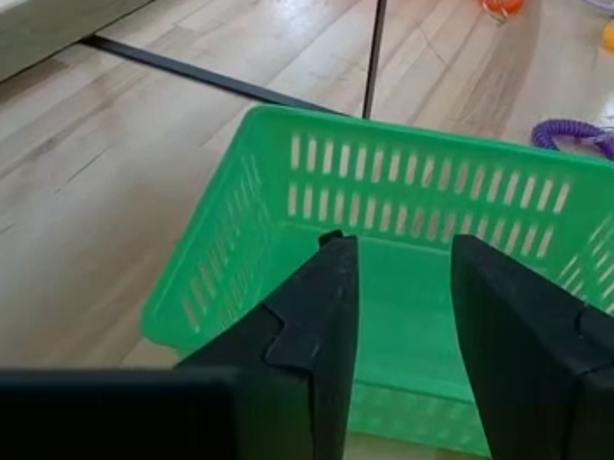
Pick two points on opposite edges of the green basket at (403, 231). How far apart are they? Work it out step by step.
Actual size ≈ 11.4 cm
Edges: (394, 438), (452, 134)
Size in the image = √((452 − 394)² + (438 − 134)²) = 309 px
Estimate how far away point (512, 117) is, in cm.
35.2
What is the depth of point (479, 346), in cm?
8.7
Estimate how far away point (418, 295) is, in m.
0.241
